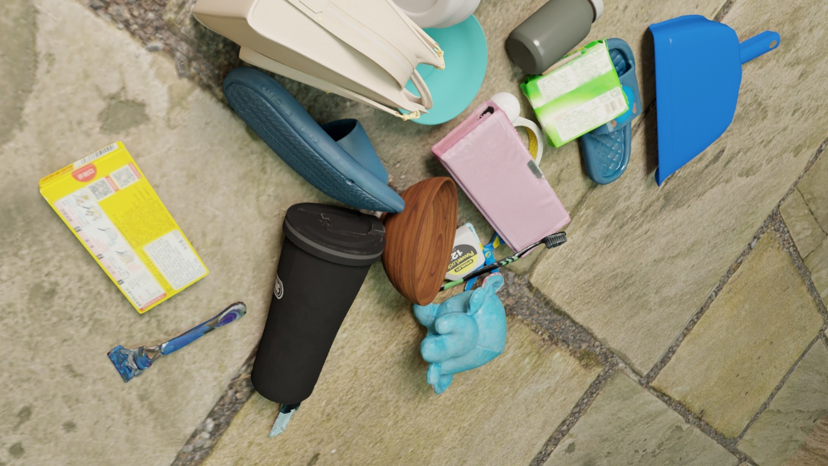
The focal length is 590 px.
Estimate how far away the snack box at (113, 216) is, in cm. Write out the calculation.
Opposite edges: (77, 160), (169, 297)
Real span across the line of sight ≈ 15.2 cm
Span in the image = √((169 - 77)² + (297 - 160)²) = 165 px
Distance from the camera = focal length × real span / span in the image = 590 × 15.2 / 165 = 54.4 cm
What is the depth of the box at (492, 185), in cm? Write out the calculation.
Opposite edges: (461, 122), (550, 235)
Real span across the line of sight ≈ 17.6 cm
Span in the image = √((550 - 461)² + (235 - 122)²) = 144 px
Distance from the camera = focal length × real span / span in the image = 590 × 17.6 / 144 = 72.1 cm
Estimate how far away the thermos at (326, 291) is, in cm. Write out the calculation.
Opposite edges: (340, 206), (297, 404)
Real span across the line of sight ≈ 21.9 cm
Span in the image = √((340 - 297)² + (404 - 206)²) = 203 px
Distance from the camera = focal length × real span / span in the image = 590 × 21.9 / 203 = 63.7 cm
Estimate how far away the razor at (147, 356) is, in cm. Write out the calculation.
Opposite edges: (117, 371), (241, 301)
Real span across the line of sight ≈ 14.8 cm
Span in the image = √((241 - 117)² + (371 - 301)²) = 142 px
Distance from the camera = focal length × real span / span in the image = 590 × 14.8 / 142 = 61.5 cm
